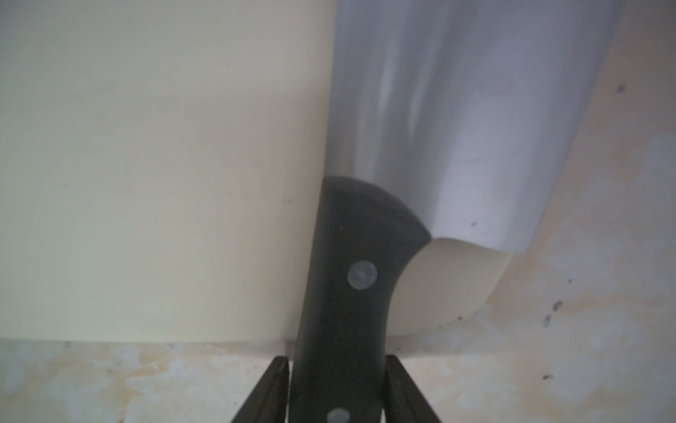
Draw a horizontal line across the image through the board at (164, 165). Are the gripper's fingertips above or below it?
below

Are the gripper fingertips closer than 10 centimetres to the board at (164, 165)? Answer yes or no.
yes

